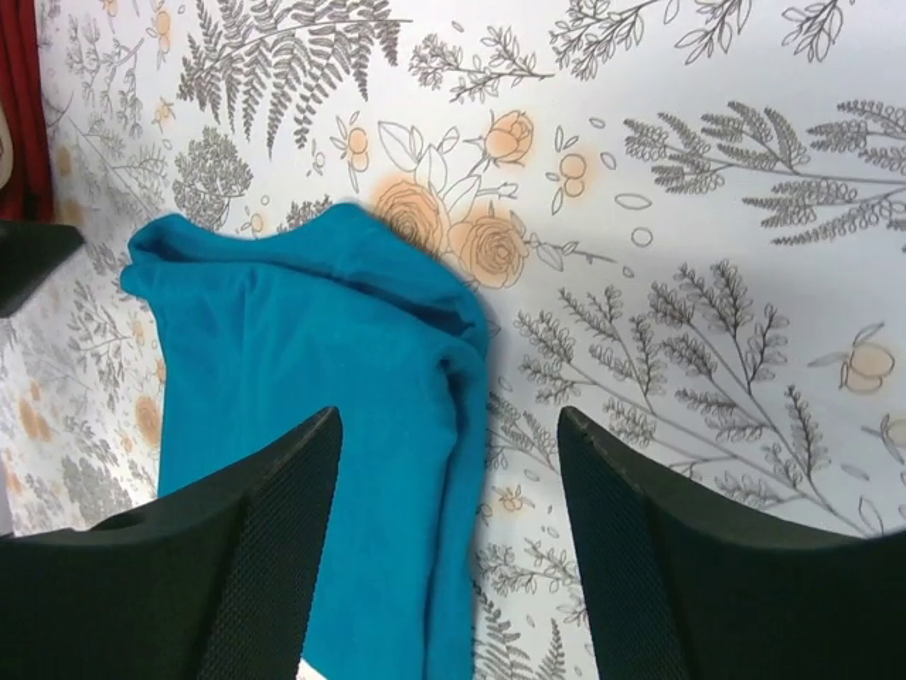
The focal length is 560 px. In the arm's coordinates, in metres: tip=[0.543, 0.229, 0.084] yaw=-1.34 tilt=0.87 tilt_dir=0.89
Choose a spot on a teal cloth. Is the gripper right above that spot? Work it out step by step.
Teal cloth: at (290, 325)
Spot straight below the gripper: (554, 368)
Error right in the picture ≈ -0.117 m
Error up in the picture ≈ 0.007 m
Picture right, in the arm's axes = (cos(yaw), sin(yaw)) = (cos(-1.34), sin(-1.34)) = (0.229, -0.973)
Picture up, in the arm's axes = (-sin(yaw), cos(yaw)) = (0.973, 0.229)
Move = error right · picture right + error up · picture up = -0.117 · (0.229, -0.973) + 0.007 · (0.973, 0.229) = (-0.020, 0.115) m
New position = tip + move = (0.543, 0.229) + (-0.020, 0.115) = (0.523, 0.344) m
Distance to move = √((-0.020)² + 0.115²) = 0.117 m
Lined up (within 0.02 m)? 0.117 ≥ 0.02, so no
